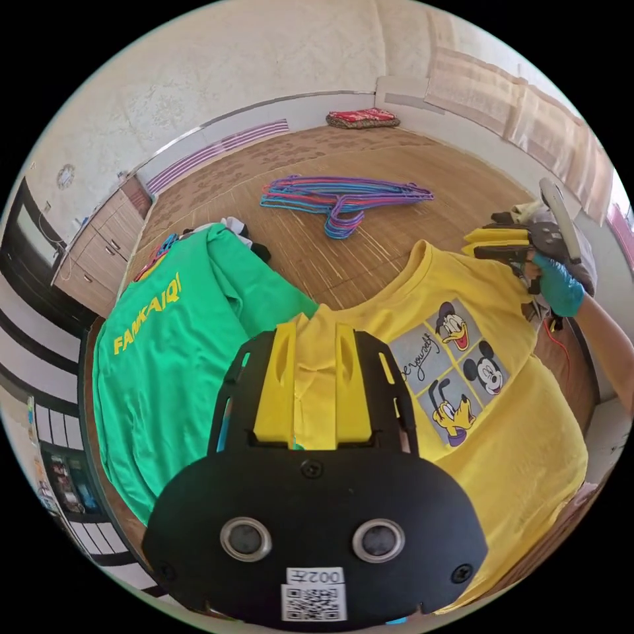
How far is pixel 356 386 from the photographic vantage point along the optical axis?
0.259ft

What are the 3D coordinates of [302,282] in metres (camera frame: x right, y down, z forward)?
(-0.038, -0.091, 0.425)

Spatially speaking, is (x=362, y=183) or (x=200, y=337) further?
(x=362, y=183)

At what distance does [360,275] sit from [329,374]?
0.242m

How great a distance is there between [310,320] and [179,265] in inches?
14.64

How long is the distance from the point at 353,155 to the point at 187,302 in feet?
3.734

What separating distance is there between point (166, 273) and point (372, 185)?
0.712m

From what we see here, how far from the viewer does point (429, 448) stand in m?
0.238

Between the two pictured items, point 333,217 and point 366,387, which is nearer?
point 366,387

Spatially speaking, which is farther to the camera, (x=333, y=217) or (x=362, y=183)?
(x=362, y=183)

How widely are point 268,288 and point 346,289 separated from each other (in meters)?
0.168

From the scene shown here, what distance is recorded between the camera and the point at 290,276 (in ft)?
1.438

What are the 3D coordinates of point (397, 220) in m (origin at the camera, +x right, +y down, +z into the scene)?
(0.244, -0.316, 0.498)

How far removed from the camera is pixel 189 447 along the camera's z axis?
260 mm

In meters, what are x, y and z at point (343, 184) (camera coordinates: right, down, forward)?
(0.084, -0.481, 0.545)

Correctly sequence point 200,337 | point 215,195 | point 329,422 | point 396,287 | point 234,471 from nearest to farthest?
point 234,471
point 329,422
point 200,337
point 396,287
point 215,195

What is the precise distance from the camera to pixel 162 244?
0.599m

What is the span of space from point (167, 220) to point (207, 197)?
304 mm

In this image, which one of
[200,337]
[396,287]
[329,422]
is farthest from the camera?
[396,287]

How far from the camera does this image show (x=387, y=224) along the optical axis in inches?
19.33

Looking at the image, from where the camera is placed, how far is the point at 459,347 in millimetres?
303

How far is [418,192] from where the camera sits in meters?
0.475

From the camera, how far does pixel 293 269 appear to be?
44.7 centimetres
